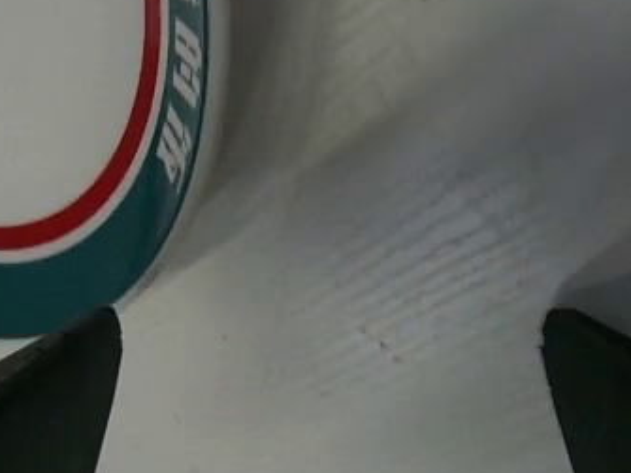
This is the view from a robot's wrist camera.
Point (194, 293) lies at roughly 19.0 centimetres from the camera.
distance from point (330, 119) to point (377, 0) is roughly 2.6 centimetres
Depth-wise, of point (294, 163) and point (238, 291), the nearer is point (294, 163).
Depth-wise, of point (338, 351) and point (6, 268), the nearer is point (338, 351).
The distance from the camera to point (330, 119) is 14.9 centimetres.
